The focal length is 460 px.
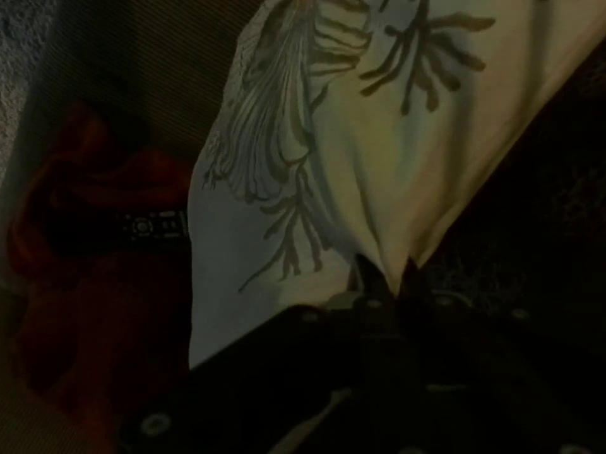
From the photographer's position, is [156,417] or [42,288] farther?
[42,288]

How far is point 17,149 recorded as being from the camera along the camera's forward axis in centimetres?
62.3

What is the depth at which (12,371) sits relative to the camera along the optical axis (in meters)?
0.604

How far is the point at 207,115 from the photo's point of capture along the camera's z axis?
22.22 inches

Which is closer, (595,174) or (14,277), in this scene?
(595,174)

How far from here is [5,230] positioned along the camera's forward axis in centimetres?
63.6

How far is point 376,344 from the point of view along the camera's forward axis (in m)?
0.102

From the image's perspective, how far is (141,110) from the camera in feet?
1.849

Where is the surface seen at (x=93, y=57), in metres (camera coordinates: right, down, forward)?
(-0.246, -0.199, 0.545)

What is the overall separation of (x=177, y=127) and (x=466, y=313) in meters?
0.511

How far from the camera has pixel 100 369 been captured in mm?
563

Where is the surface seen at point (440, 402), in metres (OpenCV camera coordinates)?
(0.027, 0.034, 0.090)

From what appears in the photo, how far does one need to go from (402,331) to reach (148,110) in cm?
52.8

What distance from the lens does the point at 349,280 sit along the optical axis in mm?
154

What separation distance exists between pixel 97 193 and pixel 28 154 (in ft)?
0.411

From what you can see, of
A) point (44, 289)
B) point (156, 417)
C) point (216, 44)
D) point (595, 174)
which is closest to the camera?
point (156, 417)

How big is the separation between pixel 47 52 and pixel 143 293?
321mm

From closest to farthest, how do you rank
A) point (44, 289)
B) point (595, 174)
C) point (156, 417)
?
point (156, 417) → point (595, 174) → point (44, 289)

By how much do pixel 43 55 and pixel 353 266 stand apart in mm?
588

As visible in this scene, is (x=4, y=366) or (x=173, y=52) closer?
(x=173, y=52)

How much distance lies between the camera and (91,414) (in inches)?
22.30

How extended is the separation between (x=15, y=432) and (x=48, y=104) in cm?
41.4

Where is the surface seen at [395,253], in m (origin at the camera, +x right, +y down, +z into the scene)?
(0.030, 0.009, 0.150)
